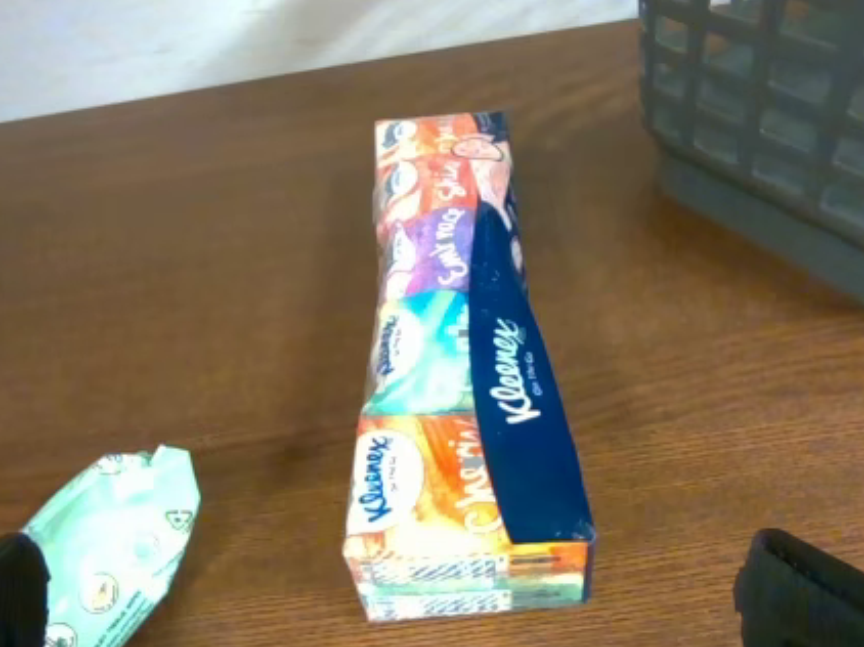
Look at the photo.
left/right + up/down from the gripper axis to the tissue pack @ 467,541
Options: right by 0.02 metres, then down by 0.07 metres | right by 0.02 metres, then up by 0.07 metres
right by 0.02 metres, then down by 0.07 metres

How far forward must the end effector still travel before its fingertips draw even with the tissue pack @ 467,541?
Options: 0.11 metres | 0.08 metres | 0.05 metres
0.08 metres

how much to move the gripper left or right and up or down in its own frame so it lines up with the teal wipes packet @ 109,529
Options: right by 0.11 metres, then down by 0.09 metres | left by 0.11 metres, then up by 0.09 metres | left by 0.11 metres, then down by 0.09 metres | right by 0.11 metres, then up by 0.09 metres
left by 0.11 metres, then down by 0.09 metres

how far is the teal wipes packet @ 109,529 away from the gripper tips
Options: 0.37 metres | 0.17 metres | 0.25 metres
0.17 metres

